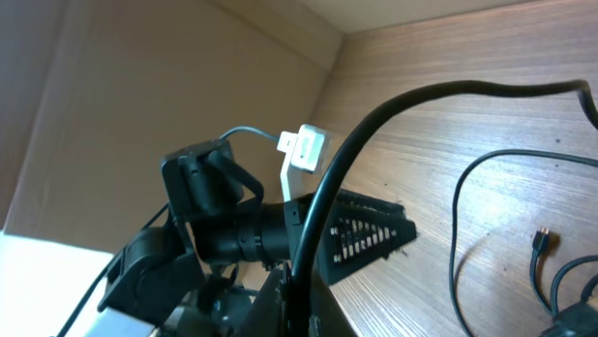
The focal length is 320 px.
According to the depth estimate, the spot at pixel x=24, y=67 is 61 cm from the camera.
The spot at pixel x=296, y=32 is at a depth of 83 cm.
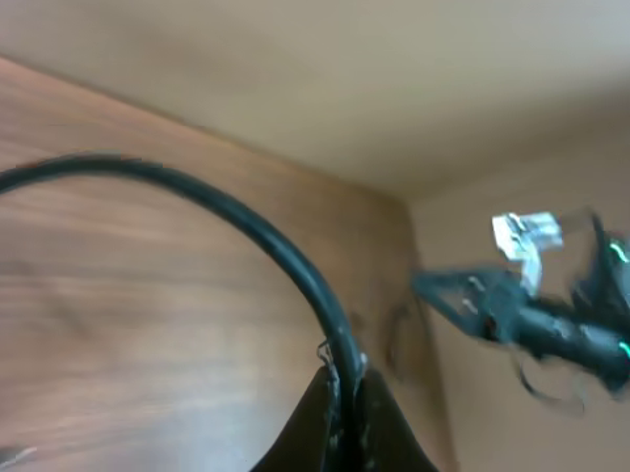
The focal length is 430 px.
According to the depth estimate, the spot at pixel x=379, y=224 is 94 cm from the camera.
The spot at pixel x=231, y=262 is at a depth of 61 cm.
